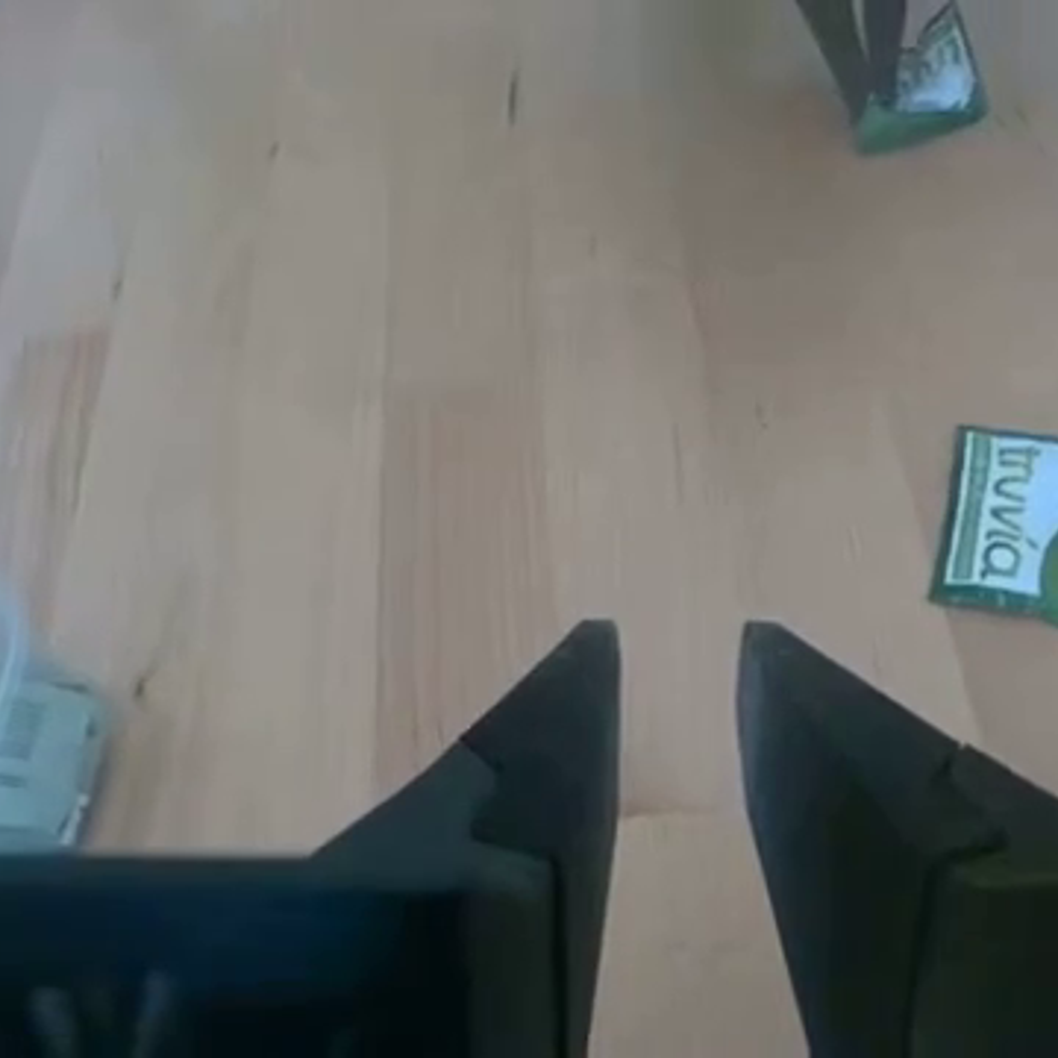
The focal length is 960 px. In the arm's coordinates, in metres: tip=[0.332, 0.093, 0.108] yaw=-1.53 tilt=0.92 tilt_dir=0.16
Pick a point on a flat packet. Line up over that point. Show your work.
Flat packet: pixel (1021, 521)
Spot straight below the gripper: (716, 889)
Gap right in the picture: about 0.080 m
Gap up in the picture: about 0.082 m
Picture right, in the arm's axes = (cos(yaw), sin(yaw)) = (cos(-1.53), sin(-1.53)) = (0.041, -0.999)
Picture up, in the arm's axes = (-sin(yaw), cos(yaw)) = (0.999, 0.041)
Move = gap right * picture right + gap up * picture up = 0.080 * (0.041, -0.999) + 0.082 * (0.999, 0.041) = (0.085, -0.077) m
New position = tip + move = (0.332, 0.093) + (0.085, -0.077) = (0.417, 0.016) m
Length of the move = sqrt(0.085^2 + (-0.077)^2) = 0.115 m
Lined up to begin with (within 0.02 m)? 0.115 >= 0.02, so no
